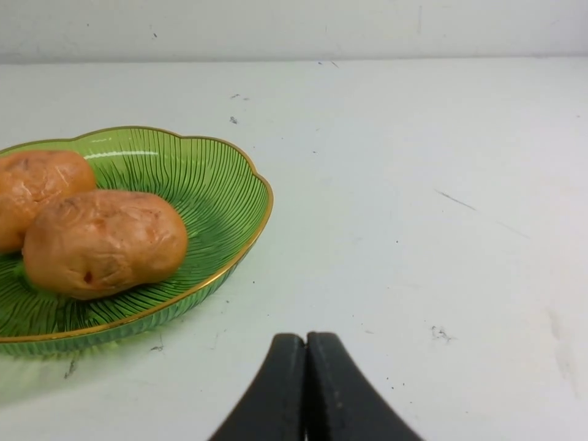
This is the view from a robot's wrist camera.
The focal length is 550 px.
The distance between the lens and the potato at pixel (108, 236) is 32 cm.
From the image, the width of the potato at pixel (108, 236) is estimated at 6 cm.
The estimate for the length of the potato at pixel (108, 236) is 9 cm.
